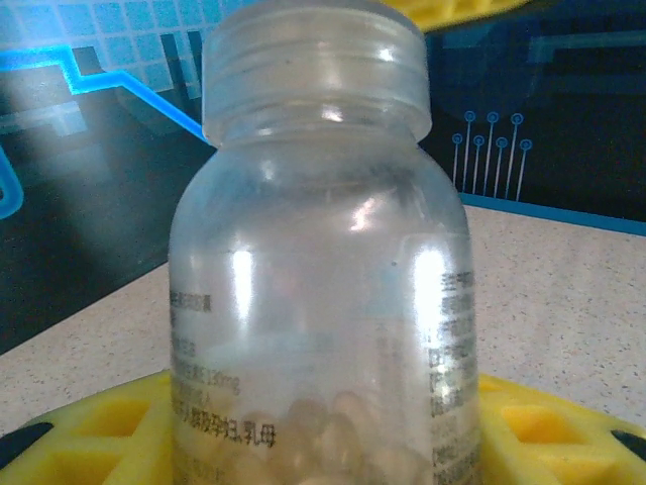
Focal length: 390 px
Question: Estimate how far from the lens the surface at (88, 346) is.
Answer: 43.5cm

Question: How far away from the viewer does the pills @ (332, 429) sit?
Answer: 4.9cm

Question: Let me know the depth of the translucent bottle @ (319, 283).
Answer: 5.1cm

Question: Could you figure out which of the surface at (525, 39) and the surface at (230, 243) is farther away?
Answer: the surface at (525, 39)

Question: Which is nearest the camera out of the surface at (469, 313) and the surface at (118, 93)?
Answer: the surface at (469, 313)

